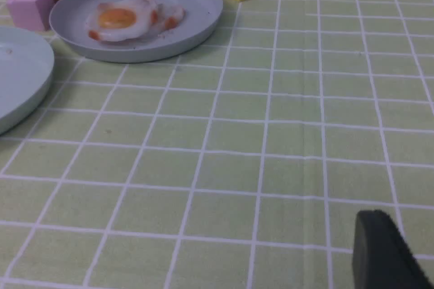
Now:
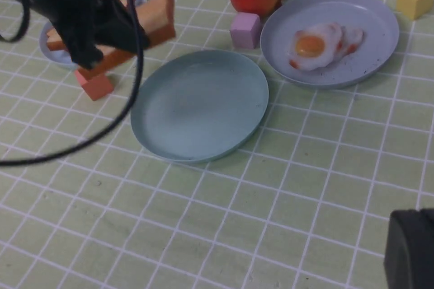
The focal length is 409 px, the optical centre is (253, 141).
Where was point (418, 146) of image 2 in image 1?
[256, 108]
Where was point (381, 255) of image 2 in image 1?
[221, 240]
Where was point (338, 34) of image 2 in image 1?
[152, 7]
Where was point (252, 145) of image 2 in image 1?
[25, 130]
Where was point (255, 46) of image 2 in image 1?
[46, 25]
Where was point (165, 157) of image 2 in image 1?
out of view
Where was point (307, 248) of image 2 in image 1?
[101, 252]
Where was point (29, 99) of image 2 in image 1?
out of view
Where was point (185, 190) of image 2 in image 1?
out of view
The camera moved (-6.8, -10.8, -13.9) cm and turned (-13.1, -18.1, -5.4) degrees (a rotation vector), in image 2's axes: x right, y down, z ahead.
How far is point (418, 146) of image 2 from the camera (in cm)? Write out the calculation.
Same point in image 1: (256, 108)
Lens distortion: small
Without the rotation = (256, 108) rotated by (13.1, 18.1, 5.4) degrees = (402, 12)
Parallax in y = 12 - 146 = -134 px
Pixels from centre = 12 - 141 = -129 px
Depth = (focal length × move down - pixels from centre × move ahead) / parallax = (409 × (-10.8) - (-129) × (-13.9)) / (-134) = (-4417.2 - 1793.1) / (-134) = -6210.3 / (-134) = 46.3 cm
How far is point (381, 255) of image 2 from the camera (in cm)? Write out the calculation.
Same point in image 1: (221, 240)
Lens distortion: small
Without the rotation = (221, 240) rotated by (13.1, 18.1, 5.4) degrees = (347, 148)
Parallax in y = 148 - 255 = -107 px
Pixels from centre = 148 - 141 = 7 px
Depth = (focal length × move down - pixels from centre × move ahead) / parallax = (409 × (-10.8) - 7 × (-13.9)) / (-107) = (-4417.2 - (-97.3)) / (-107) = -4319.9 / (-107) = 40.4 cm
